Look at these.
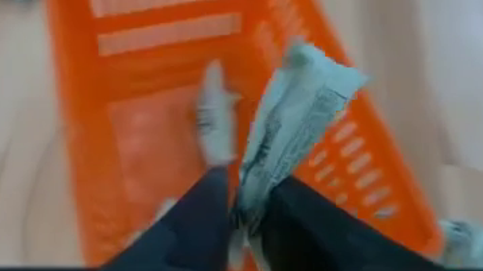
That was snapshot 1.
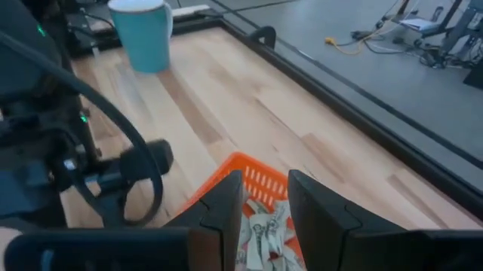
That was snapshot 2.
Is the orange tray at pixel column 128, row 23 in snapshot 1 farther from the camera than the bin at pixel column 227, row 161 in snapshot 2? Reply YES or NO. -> NO
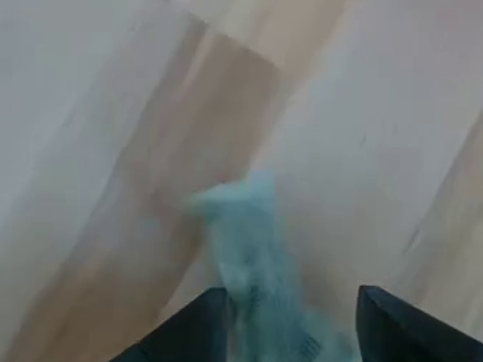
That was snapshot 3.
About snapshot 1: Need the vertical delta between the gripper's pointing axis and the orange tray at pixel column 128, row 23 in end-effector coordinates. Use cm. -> up by 2.2 centimeters
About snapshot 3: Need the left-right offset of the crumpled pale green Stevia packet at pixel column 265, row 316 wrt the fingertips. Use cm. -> left by 0.7 centimeters
